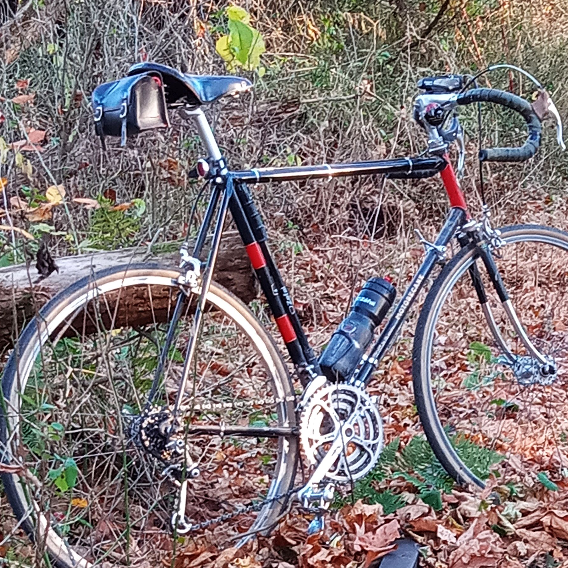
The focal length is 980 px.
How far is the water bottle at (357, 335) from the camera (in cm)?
352.5
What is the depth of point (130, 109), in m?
2.895
